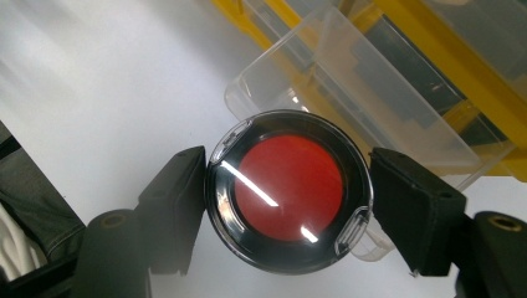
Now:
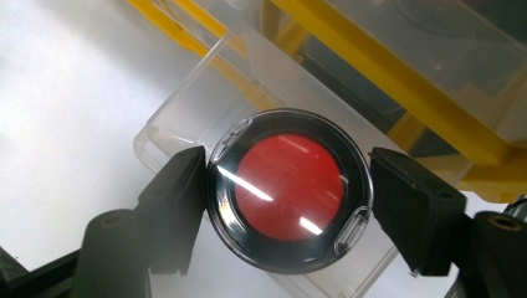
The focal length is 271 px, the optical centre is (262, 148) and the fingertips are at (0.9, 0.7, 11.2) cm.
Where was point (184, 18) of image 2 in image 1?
[255, 0]
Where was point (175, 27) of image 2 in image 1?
[237, 10]
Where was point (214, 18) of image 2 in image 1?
[286, 2]
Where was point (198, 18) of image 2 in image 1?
[269, 1]
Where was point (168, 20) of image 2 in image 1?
[231, 3]
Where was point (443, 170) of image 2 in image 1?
[484, 154]
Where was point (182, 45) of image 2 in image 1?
[239, 28]
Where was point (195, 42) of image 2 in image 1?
[254, 27]
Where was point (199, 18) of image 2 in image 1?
[270, 1]
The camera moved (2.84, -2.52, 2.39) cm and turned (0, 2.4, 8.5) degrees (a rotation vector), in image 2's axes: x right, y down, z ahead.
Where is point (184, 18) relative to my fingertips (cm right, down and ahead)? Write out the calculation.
Match in image 1: (255, 0)
Lens distortion: small
Without the rotation = (255, 0) rotated by (0, -2.4, -8.5) degrees = (222, 3)
Parallax in x = 222 − 184 = 38 px
Pixels from centre = 222 − 262 = -40 px
Depth = (focal length × move right − pixels from centre × move ahead) / parallax = (271 × 2.84 − (-40) × 2.39) / 38 = (769.64 − (-95.6)) / 38 = 865.24 / 38 = 22.8 cm
Right of the camera ≈ -6.6 cm
Down from the camera ≈ -11.1 cm
Offset = (right, down, depth) − fingertips = (-6.6, -11.1, 22.8) − (0.9, 0.7, 11.2) = (-7.5, -11.8, 11.6) cm
Between the fingers? no
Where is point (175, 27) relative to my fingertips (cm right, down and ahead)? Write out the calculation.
Match in image 1: (237, 10)
Lens distortion: small
Without the rotation = (237, 10) rotated by (0, -2.4, -8.5) degrees = (205, 15)
Parallax in x = 205 − 175 = 30 px
Pixels from centre = 205 − 262 = -57 px
Depth = (focal length × move right − pixels from centre × move ahead) / parallax = (271 × 2.84 − (-57) × 2.39) / 30 = (769.64 − (-136.23)) / 30 = 905.87 / 30 = 30.2 cm
Right of the camera ≈ -9.8 cm
Down from the camera ≈ -13.6 cm
Offset = (right, down, depth) − fingertips = (-9.8, -13.6, 30.2) − (0.9, 0.7, 11.2) = (-10.7, -14.3, 19.0) cm
Between the fingers? no
